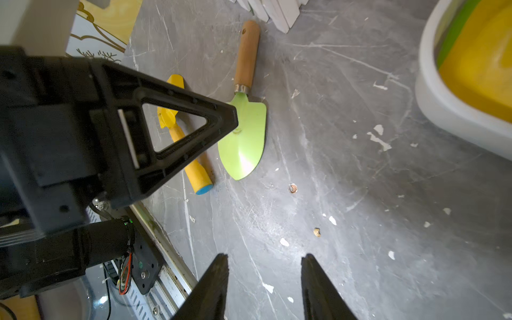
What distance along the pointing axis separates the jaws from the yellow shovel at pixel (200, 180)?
about 14.4 cm
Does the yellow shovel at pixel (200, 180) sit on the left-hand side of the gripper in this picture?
yes
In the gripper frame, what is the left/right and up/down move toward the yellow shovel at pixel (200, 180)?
8.4 cm left, then 4.3 cm down
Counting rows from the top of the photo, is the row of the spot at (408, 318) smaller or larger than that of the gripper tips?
larger
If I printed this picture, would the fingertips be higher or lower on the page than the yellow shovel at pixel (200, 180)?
lower
